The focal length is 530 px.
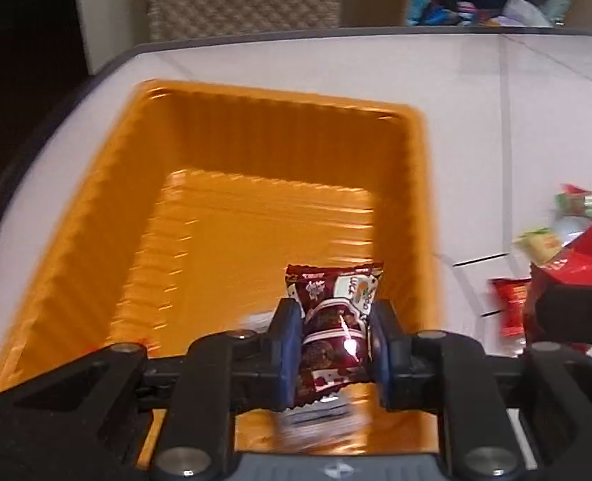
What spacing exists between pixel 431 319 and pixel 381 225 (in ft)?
0.381

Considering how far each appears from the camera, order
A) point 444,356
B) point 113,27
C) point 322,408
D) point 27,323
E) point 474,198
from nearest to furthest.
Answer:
point 444,356, point 27,323, point 322,408, point 474,198, point 113,27

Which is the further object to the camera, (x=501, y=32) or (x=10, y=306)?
(x=501, y=32)

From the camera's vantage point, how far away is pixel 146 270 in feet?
1.141

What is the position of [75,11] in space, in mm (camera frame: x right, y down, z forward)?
(-1065, -1044, 2155)

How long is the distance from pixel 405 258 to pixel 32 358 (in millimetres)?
213

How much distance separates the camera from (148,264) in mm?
351

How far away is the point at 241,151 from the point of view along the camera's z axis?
1.309ft

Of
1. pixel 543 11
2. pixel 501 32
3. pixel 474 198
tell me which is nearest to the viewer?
pixel 474 198

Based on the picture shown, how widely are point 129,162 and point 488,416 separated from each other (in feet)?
1.040

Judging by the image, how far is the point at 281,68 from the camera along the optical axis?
1.729ft

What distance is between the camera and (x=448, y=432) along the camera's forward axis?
72 millimetres

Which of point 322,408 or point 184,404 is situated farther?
point 322,408

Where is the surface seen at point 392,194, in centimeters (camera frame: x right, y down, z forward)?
(6.7, -3.2, 35.9)

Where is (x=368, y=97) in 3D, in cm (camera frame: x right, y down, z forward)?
(7.1, -14.0, 50.1)

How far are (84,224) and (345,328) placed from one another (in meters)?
0.204

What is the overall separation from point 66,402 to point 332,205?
324mm

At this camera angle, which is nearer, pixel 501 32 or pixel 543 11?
pixel 501 32

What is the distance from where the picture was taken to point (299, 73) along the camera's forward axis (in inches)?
20.60

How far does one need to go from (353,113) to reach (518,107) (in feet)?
0.787

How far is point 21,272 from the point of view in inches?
13.50

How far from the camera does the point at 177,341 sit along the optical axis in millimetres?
314

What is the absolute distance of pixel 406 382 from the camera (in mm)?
105
